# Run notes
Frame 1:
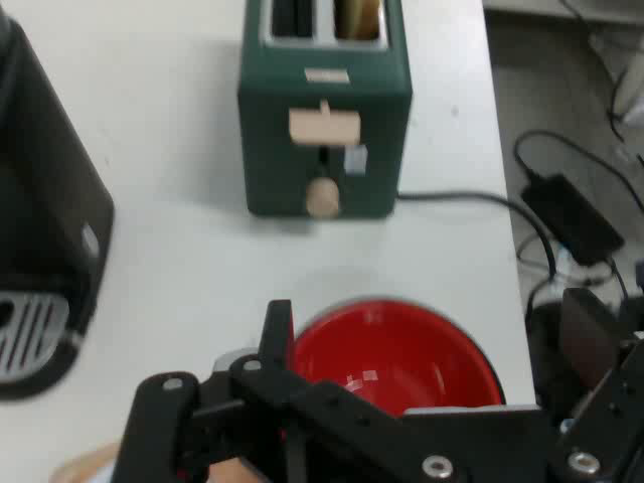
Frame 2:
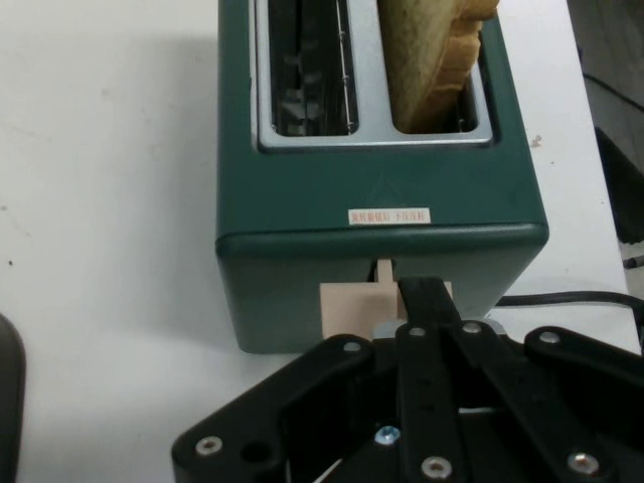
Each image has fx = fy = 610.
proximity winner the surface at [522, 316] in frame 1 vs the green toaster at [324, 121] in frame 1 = green toaster at [324, 121] in frame 1
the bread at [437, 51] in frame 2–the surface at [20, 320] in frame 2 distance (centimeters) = 27.9
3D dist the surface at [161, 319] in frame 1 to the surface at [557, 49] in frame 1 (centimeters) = 140.0
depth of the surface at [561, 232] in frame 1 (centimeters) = 121.8
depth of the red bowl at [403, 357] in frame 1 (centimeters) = 47.9
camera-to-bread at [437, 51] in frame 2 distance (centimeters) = 24.5
